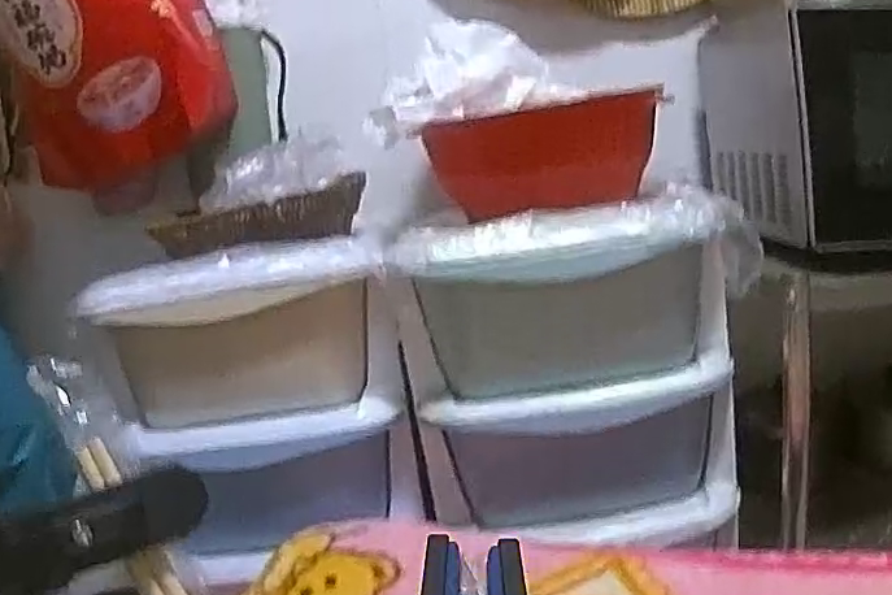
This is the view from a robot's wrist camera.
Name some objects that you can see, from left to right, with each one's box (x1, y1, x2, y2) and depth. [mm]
1. plastic storage drawer: [73, 240, 378, 429], 814 mm
2. brown wicker basket: [149, 171, 366, 259], 840 mm
3. plastic storage drawer: [414, 246, 704, 399], 801 mm
4. red plastic basin: [421, 87, 662, 222], 784 mm
5. plastic storage drawer: [444, 394, 718, 527], 865 mm

